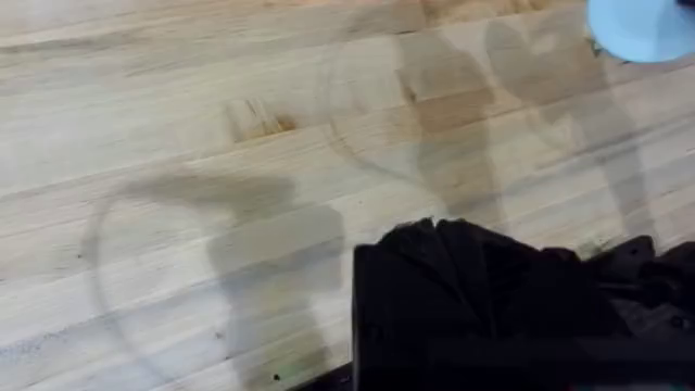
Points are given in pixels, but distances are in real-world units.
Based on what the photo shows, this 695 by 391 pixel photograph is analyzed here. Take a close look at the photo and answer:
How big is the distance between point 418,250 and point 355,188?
0.32 m

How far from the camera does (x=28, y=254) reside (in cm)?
38.1

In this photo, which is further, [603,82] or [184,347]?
[603,82]

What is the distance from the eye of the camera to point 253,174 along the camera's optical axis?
1.478 ft

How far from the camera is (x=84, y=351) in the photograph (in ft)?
1.29

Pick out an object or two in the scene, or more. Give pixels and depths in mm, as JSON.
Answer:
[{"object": "blue plate", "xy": [646, 27], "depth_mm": 372}]

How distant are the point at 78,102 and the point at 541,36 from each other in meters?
0.61

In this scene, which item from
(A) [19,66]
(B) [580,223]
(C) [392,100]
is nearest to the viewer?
(A) [19,66]

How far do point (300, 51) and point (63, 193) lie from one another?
0.29 m

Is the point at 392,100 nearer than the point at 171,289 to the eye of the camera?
No

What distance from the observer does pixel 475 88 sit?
54.7 centimetres

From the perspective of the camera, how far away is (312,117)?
0.47 meters

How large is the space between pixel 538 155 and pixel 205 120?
1.506 feet

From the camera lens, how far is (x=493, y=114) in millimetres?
556

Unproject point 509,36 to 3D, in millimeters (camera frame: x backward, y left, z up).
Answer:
(-567, -237, 234)

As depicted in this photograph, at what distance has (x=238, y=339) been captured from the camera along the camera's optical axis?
1.448 feet

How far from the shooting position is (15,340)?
0.38 m

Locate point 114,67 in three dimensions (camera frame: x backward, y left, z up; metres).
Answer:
(-0.409, 0.238, 0.136)
